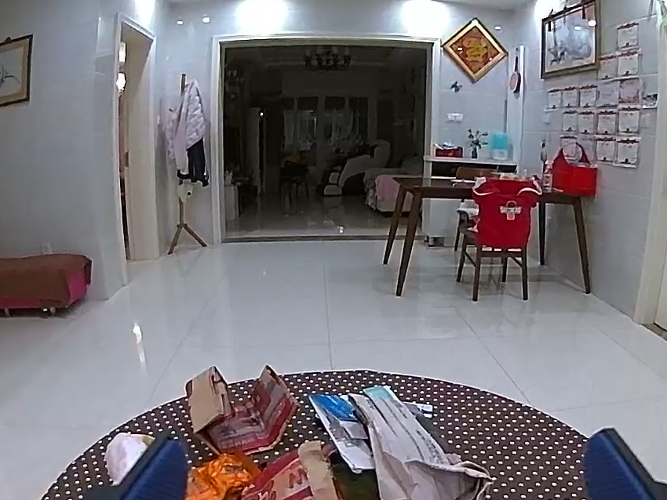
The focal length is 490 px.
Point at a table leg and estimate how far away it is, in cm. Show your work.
Pixel: (416, 207)
Edge pixels: (402, 290), (417, 191)
Span in the image = √((417 - 402)² + (290 - 191)²) = 100 px
True span ≈ 69.1 cm
Depth = focal length · true span / span in the image = 490 · 69.1 / 100 = 338.6 cm
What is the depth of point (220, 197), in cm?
458.4
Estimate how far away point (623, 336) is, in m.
2.67
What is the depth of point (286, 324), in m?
2.78
